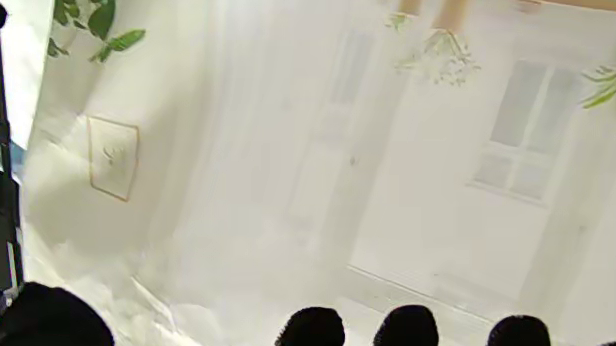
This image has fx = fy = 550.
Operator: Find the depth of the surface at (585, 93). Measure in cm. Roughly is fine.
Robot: 60 cm
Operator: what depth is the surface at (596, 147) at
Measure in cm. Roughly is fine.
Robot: 58 cm
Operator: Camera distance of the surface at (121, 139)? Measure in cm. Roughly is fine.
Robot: 93 cm
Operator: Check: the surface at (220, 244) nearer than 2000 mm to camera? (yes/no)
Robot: yes
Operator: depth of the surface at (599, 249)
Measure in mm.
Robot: 560 mm
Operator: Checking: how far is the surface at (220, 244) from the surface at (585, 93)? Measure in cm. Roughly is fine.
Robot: 52 cm
